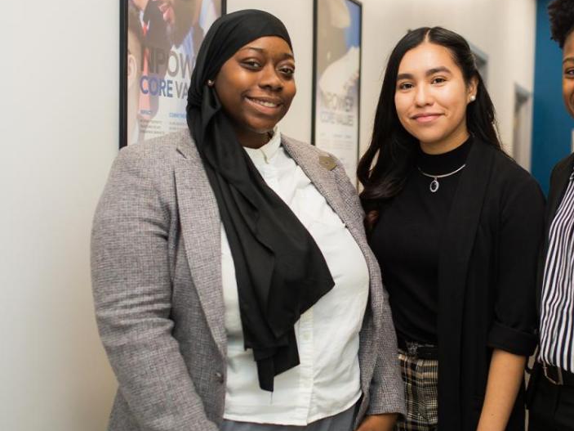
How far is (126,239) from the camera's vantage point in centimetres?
120

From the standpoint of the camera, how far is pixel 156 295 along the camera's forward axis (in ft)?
4.00

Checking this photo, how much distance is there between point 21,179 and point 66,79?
0.80 ft

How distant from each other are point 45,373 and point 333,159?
73 centimetres

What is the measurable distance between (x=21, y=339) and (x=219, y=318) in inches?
21.0

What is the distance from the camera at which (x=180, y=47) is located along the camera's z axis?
2034 mm

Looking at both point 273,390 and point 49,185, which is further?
point 49,185

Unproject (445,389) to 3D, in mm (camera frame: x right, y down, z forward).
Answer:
(305, 335, 1463)

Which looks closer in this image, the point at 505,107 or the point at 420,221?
the point at 420,221

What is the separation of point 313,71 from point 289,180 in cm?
137

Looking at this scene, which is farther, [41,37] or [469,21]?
[469,21]

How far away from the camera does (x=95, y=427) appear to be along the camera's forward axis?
5.85 ft

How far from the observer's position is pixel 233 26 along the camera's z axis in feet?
4.42

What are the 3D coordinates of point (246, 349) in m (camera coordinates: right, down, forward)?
(-0.07, 0.22, 1.28)

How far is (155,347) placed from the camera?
120cm

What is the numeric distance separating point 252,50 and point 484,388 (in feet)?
2.52

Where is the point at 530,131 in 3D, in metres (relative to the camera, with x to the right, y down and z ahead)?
(2.30, -0.80, 7.17)

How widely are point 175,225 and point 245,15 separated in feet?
1.28

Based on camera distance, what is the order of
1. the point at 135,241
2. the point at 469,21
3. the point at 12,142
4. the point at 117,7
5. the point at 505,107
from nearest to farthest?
1. the point at 135,241
2. the point at 12,142
3. the point at 117,7
4. the point at 469,21
5. the point at 505,107

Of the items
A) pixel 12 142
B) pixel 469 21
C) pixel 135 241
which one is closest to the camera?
pixel 135 241

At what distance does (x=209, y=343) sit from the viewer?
126 centimetres

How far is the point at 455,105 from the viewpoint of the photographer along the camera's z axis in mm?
1541

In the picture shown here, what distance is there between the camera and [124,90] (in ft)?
5.97
